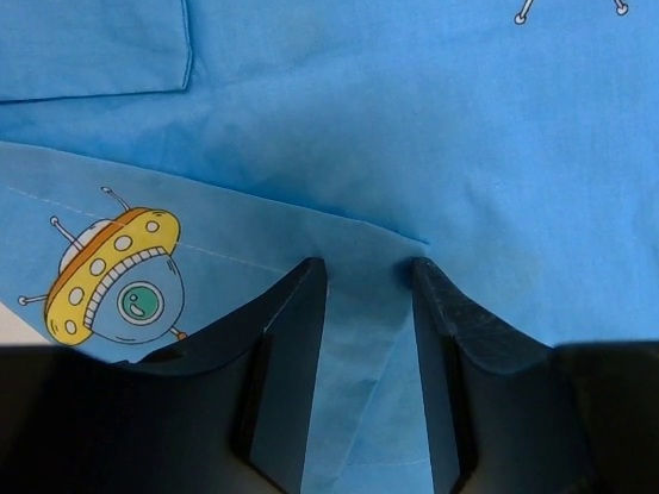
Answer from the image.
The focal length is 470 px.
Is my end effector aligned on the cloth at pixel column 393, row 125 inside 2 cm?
No.

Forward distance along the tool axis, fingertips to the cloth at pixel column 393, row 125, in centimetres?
Along where the gripper points, the separation between its tips and the cloth at pixel column 393, row 125 is 2.2 cm.

